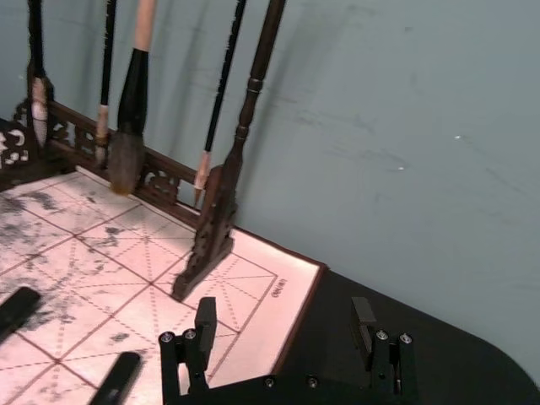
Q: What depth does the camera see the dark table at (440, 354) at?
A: Approx. 34.1 cm
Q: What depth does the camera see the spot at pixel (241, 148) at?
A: Approx. 28.5 cm
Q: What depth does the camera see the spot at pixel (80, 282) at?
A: Approx. 29.5 cm
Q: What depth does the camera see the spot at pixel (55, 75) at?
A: Approx. 46.1 cm
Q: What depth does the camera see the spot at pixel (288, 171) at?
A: Approx. 40.5 cm
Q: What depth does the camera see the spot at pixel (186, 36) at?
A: Approx. 38.6 cm
